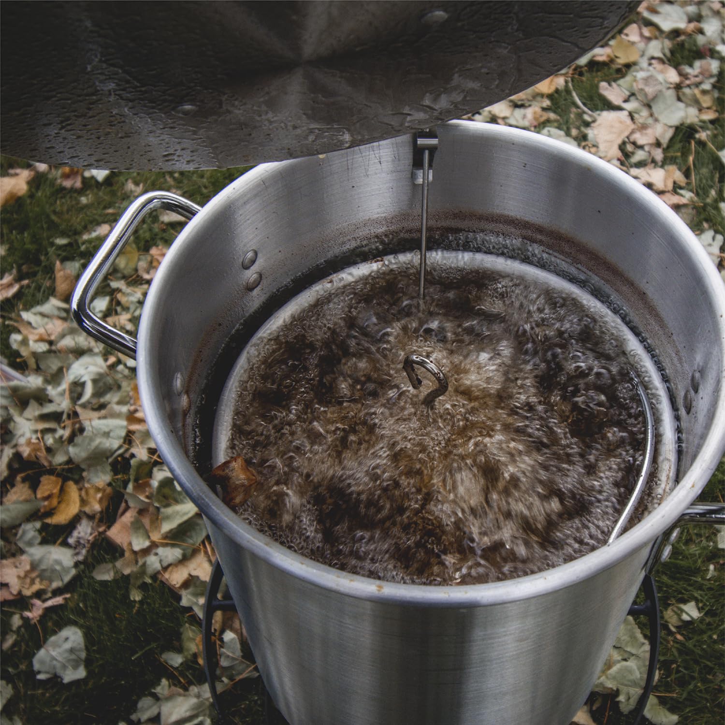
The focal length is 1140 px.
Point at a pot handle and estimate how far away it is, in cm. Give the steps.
Position in the image: (108, 261)
Endpoints: (86, 332), (156, 191)
Size in pixels = sqrt((156 - 86)^2 + (332 - 191)^2) = 157 px
Real size: about 9.0 cm
Depth = focal length * real size / size in pixels = 1140 * 9.0 / 157 = 65.4 cm
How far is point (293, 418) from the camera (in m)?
0.71
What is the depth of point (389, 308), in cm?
76.8
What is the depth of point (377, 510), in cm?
66.6
